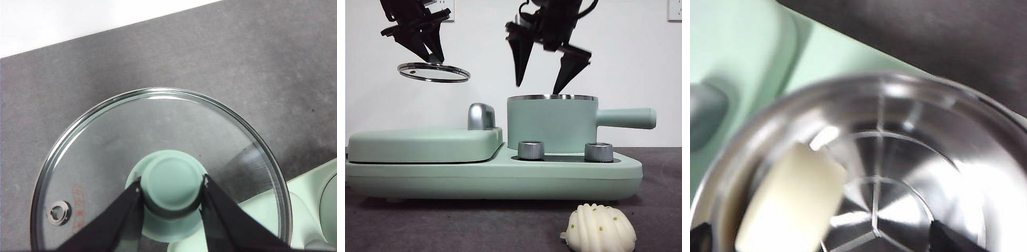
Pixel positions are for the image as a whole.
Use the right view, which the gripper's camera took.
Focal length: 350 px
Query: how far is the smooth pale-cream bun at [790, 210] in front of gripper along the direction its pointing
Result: 2.7 cm.
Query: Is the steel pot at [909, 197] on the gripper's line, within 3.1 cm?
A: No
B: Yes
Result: A
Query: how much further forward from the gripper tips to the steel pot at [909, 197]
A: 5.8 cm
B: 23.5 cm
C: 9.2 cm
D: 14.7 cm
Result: A
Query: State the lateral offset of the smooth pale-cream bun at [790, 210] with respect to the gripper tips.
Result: 1.4 cm left.
